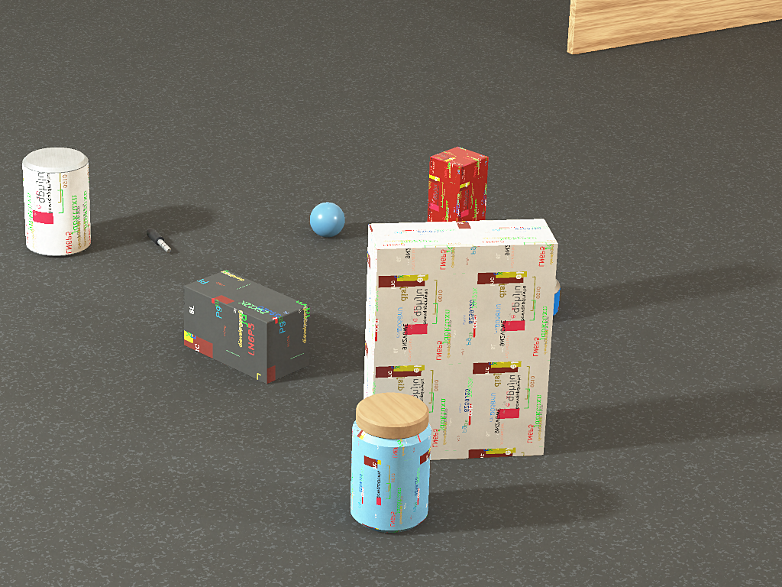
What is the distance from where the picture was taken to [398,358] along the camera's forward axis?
6.273 feet

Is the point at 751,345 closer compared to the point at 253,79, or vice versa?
the point at 751,345

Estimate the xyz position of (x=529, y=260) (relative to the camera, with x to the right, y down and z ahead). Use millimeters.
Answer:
(127, -30, 1890)

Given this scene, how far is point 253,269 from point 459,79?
75.0cm

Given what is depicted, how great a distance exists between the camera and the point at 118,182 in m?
2.591

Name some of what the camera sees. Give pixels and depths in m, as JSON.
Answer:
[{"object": "jar", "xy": [390, 462], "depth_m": 1.803}, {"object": "plug", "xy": [157, 239], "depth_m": 2.408}]

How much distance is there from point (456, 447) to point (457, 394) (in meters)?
0.056

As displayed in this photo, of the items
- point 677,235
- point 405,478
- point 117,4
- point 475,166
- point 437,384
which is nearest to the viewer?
point 405,478

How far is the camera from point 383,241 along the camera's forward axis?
1877 mm

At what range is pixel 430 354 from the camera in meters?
1.915

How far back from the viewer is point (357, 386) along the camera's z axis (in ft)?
6.886

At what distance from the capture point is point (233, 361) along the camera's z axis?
212.3cm

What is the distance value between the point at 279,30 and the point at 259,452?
134.7 cm

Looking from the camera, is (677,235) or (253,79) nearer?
(677,235)

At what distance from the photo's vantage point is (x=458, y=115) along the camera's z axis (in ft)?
9.375

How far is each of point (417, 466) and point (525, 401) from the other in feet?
0.584

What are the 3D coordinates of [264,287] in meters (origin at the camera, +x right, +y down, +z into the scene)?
(-0.131, -0.006, 2.145)

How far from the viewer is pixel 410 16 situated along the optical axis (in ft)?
10.764
